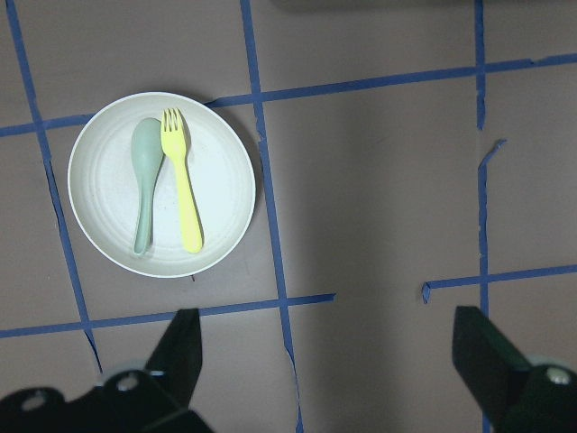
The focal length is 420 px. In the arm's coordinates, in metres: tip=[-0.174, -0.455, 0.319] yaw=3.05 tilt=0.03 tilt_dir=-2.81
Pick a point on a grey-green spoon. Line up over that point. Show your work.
Grey-green spoon: pixel (143, 186)
Spot straight below the gripper: (305, 194)
Gap right in the picture ~ -0.178 m
Gap up in the picture ~ 0.013 m
Picture right, in the arm's axes = (cos(yaw), sin(yaw)) = (cos(3.05), sin(3.05)) = (-0.996, 0.091)
Picture up, in the arm's axes = (-sin(yaw), cos(yaw)) = (-0.091, -0.996)
Move = gap right * picture right + gap up * picture up = -0.178 * (-0.996, 0.091) + 0.013 * (-0.091, -0.996) = (0.176, -0.029) m
Goal = tip + move = (-0.174, -0.455) + (0.176, -0.029) = (0.002, -0.484) m
Distance to move = sqrt(0.176**2 + (-0.029)**2) = 0.178 m
Lined up before moving (within 0.02 m)? 0.178 >= 0.02, so no
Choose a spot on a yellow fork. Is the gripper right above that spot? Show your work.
Yellow fork: pixel (180, 193)
Spot straight below the gripper: (305, 194)
Gap right in the picture ~ -0.137 m
Gap up in the picture ~ 0.004 m
Picture right, in the arm's axes = (cos(yaw), sin(yaw)) = (cos(3.05), sin(3.05)) = (-0.996, 0.091)
Picture up, in the arm's axes = (-sin(yaw), cos(yaw)) = (-0.091, -0.996)
Move = gap right * picture right + gap up * picture up = -0.137 * (-0.996, 0.091) + 0.004 * (-0.091, -0.996) = (0.136, -0.016) m
Goal = tip + move = (-0.174, -0.455) + (0.136, -0.016) = (-0.038, -0.471) m
Distance to move = sqrt(0.136**2 + (-0.016)**2) = 0.137 m
Lined up (within 0.02 m)? 0.137 >= 0.02, so no
